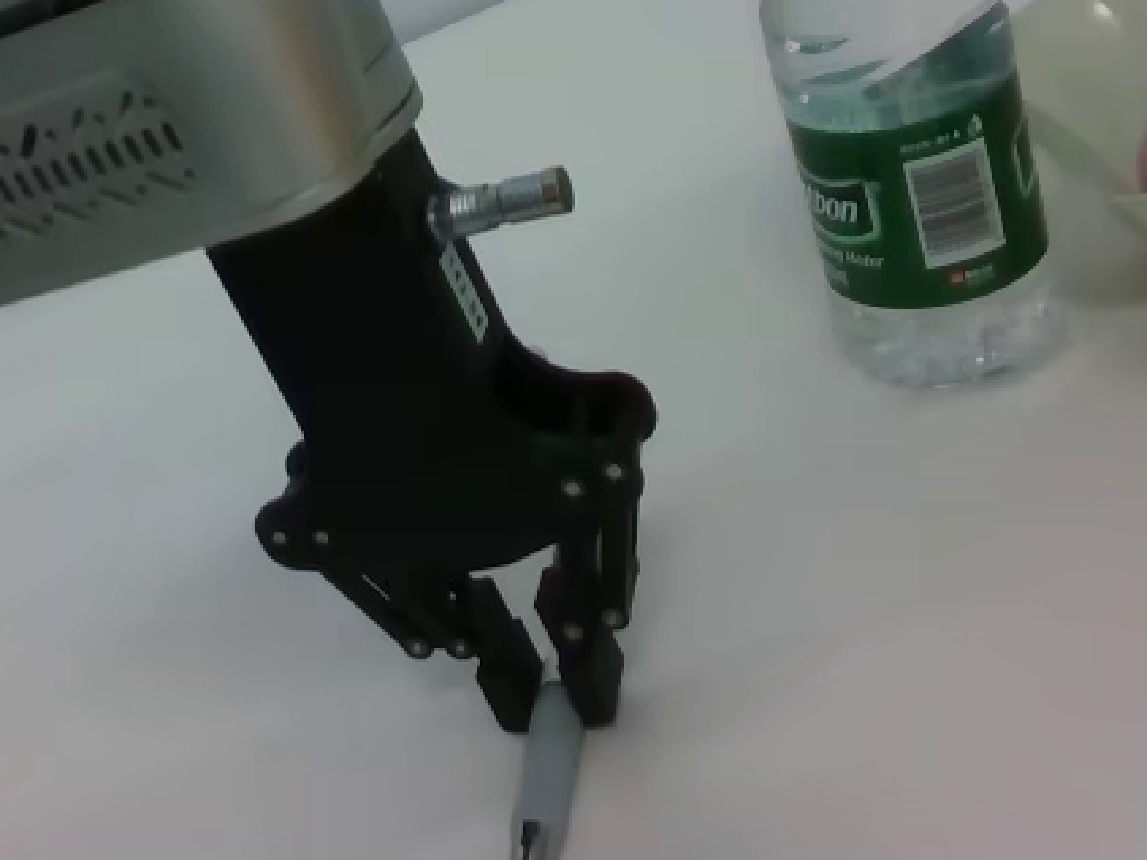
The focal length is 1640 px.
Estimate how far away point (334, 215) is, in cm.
29.8
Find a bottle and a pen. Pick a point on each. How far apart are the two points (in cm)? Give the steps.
Bottle: at (882, 17), depth ≈ 39.5 cm
Pen: at (557, 736), depth ≈ 36.4 cm
Offset across the image ≈ 18.1 cm
Depth offset = 39.5 - 36.4 = 3.1 cm
Distance = √(offset across the image² + depth offset²) = √(18.1² + 3.1²) = 18.4 cm
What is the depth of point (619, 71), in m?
0.753
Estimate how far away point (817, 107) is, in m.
0.414
